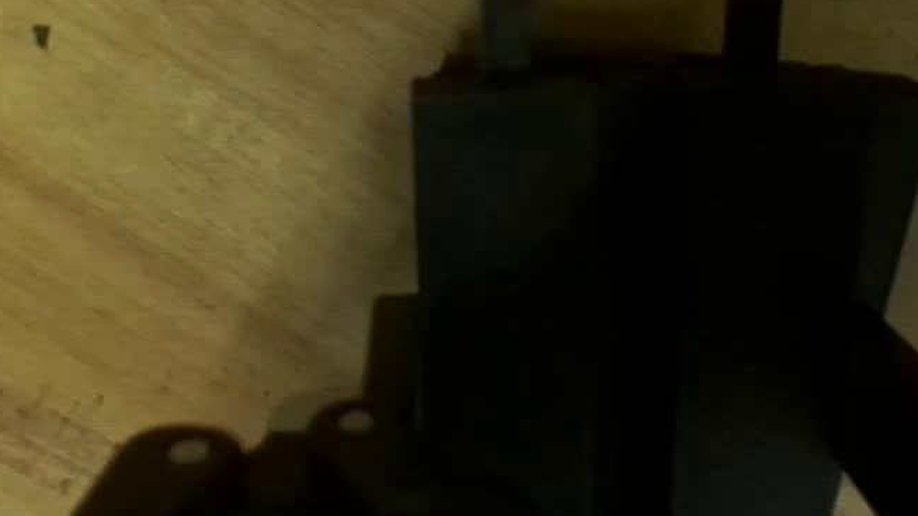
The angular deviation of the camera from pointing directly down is 22°.
